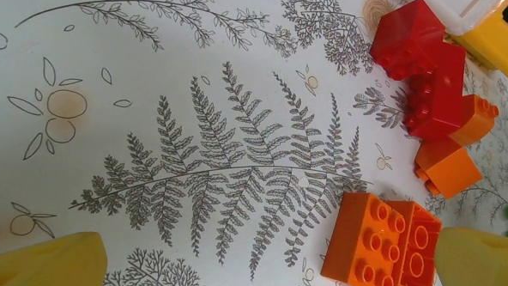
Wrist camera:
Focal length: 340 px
**To tow the yellow bin seen at (501, 53) closer to the centre of the photo, which side of it should the rope be tied to, left or right?**
left

**To keep the part of the yellow bin seen at (501, 53) in the shot while discarding one half, left or right, which half goes?**
left

